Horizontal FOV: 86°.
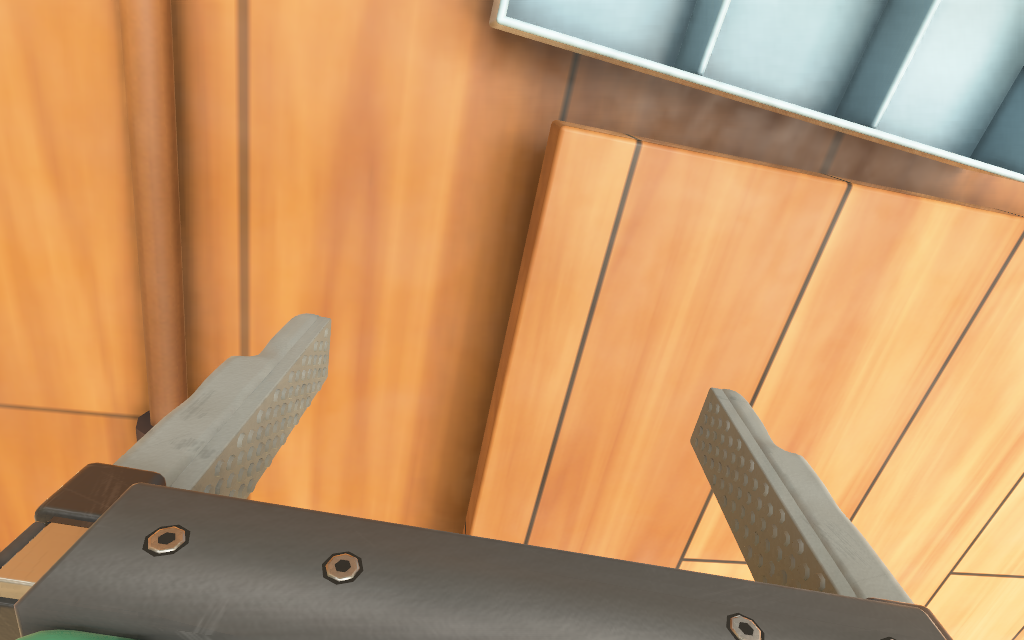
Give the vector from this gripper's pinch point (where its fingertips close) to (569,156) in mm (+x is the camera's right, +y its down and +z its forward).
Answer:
(19, -78, 39)

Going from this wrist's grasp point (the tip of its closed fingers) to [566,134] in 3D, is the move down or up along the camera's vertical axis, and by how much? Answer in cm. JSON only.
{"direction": "up", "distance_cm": 8.5}

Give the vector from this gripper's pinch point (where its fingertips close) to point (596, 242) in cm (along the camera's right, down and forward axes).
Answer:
(3.2, -4.9, 5.5)

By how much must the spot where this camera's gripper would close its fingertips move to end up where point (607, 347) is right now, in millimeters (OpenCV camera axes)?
(40, -6, 77)

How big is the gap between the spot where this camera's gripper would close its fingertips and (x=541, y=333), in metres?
0.072

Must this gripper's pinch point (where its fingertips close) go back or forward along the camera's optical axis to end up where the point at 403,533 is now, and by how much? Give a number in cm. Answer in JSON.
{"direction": "back", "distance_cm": 9.1}

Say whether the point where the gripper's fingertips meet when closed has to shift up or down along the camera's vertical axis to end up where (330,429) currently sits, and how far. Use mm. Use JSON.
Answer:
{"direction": "down", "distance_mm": 40}

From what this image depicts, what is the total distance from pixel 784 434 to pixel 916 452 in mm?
80

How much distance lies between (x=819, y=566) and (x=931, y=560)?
12.49 inches

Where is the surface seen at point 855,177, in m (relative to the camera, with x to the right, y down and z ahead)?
(0.166, -0.069, 0.267)

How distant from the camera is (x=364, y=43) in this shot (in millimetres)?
219

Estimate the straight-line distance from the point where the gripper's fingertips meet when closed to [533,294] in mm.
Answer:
68

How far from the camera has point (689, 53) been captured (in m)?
0.219

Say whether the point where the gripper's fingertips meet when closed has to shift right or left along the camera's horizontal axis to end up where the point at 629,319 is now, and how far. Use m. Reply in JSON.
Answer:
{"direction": "right", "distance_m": 0.048}

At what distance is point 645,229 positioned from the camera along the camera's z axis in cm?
21.9

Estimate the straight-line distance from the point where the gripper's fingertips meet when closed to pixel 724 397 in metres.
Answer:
0.059

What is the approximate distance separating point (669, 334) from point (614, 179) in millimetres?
74

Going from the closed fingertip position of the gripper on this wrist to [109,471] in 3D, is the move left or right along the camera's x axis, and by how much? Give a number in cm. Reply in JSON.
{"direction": "left", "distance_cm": 6.4}

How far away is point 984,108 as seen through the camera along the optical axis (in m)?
0.256

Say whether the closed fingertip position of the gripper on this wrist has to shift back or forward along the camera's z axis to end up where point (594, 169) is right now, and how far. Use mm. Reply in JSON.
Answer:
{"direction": "forward", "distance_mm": 42}
